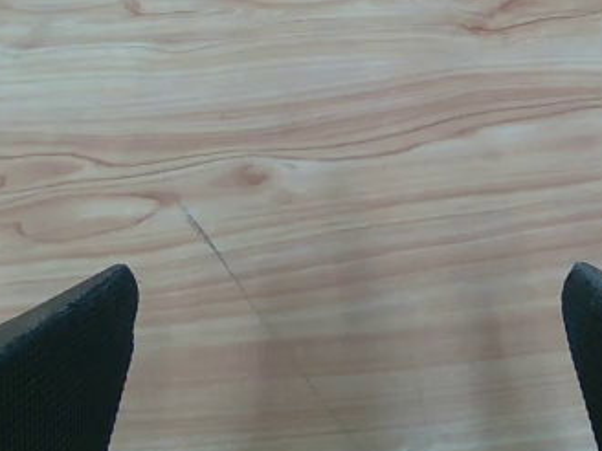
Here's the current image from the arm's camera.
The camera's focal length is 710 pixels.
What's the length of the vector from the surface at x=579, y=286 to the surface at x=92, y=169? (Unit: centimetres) 15.5 centimetres
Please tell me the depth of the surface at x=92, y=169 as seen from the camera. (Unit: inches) 9.2 inches
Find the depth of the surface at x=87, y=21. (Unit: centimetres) 25.7 centimetres
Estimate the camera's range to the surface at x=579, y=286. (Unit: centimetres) 14.7 centimetres
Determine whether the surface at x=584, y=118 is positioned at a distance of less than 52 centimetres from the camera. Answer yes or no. yes
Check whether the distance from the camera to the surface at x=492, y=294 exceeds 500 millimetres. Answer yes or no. no
